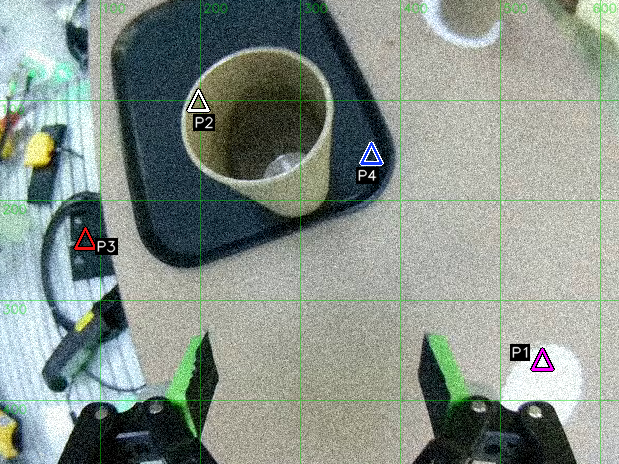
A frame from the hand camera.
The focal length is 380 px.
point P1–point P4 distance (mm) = 266
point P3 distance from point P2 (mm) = 428
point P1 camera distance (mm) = 306
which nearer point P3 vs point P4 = point P4
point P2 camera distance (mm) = 210
